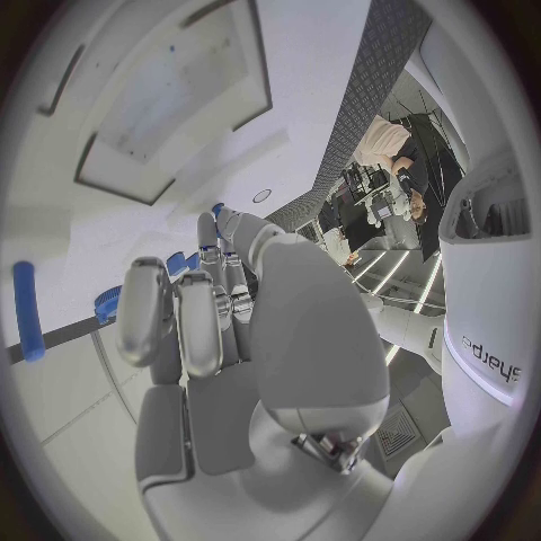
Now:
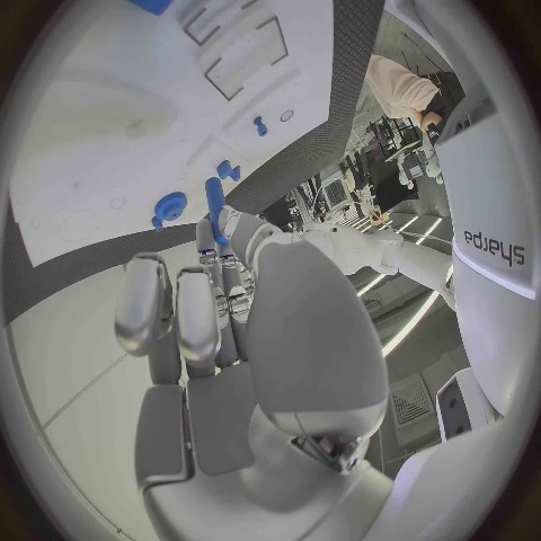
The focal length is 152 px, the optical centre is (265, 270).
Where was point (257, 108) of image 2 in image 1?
[218, 195]
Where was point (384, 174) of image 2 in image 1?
[353, 215]
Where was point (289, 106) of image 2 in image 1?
[266, 185]
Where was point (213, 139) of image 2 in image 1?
[154, 238]
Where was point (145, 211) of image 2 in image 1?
[86, 308]
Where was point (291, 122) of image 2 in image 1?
[267, 201]
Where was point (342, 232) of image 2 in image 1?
hidden
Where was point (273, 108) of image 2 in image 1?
[243, 191]
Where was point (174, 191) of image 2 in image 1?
[116, 288]
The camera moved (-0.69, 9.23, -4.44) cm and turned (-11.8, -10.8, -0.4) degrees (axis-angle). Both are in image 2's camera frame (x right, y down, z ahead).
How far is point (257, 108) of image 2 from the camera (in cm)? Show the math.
Match in image 1: (218, 195)
Lens distortion: too large to triangulate
Estimated depth ≈ 15.1 cm
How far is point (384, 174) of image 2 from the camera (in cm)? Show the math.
Match in image 1: (353, 215)
Lens distortion: too large to triangulate
Estimated depth ≈ 204.7 cm
